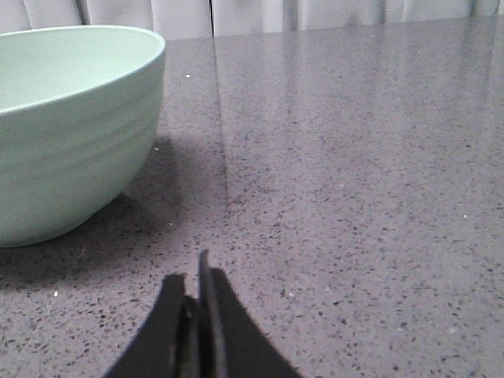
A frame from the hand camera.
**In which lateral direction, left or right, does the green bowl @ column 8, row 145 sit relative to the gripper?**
left

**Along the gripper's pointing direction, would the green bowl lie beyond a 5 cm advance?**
Yep.

